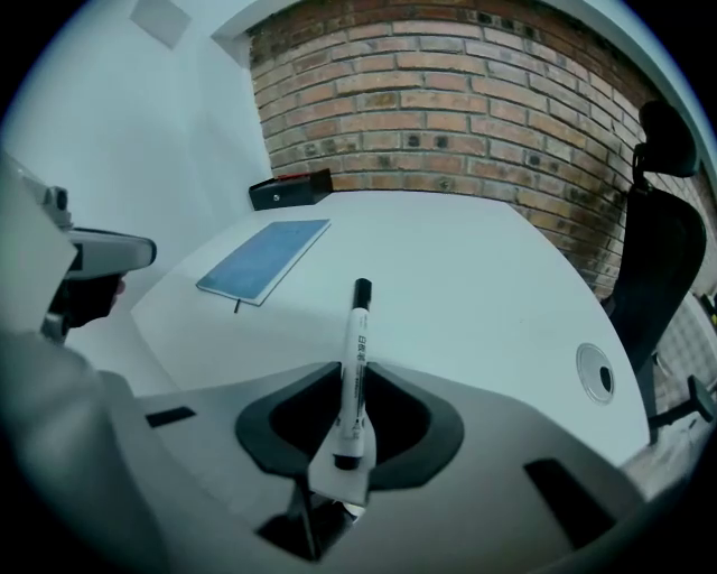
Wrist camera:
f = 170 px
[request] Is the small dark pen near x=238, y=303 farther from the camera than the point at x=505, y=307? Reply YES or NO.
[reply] YES.
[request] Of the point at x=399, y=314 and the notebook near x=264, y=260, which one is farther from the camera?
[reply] notebook near x=264, y=260
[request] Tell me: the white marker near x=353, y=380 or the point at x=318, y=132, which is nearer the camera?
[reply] white marker near x=353, y=380
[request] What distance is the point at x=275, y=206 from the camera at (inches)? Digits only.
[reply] 19
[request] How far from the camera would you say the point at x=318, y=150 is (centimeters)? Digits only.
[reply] 46
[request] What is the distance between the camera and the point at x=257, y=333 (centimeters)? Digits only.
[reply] 15
